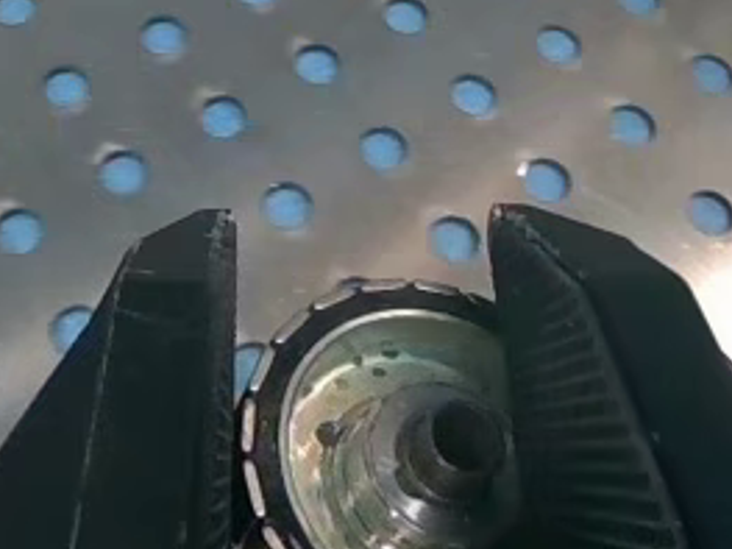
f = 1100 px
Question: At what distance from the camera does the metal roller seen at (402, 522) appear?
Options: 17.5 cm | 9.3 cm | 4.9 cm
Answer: 9.3 cm

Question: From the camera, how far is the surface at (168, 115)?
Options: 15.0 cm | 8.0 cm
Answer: 15.0 cm

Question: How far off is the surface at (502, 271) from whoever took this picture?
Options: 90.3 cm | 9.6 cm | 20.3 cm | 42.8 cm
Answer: 9.6 cm

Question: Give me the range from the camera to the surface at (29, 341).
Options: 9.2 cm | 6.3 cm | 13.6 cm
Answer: 13.6 cm

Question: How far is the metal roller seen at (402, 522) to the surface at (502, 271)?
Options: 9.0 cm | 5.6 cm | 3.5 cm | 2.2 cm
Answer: 2.2 cm

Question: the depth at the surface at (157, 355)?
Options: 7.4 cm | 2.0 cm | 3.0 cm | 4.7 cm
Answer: 7.4 cm

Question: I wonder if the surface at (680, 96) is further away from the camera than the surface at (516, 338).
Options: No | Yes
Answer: Yes

